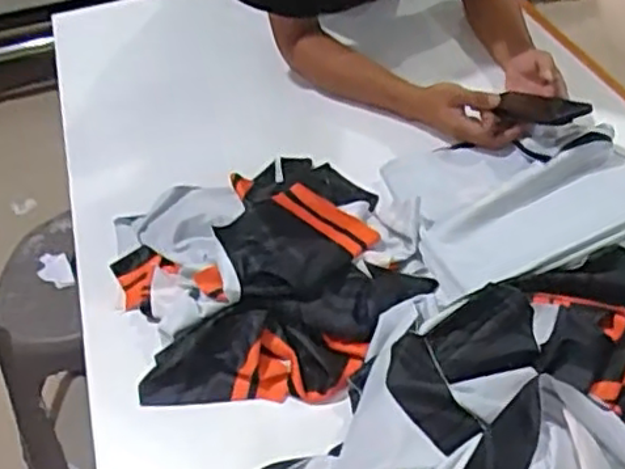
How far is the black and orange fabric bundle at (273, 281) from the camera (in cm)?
89.6
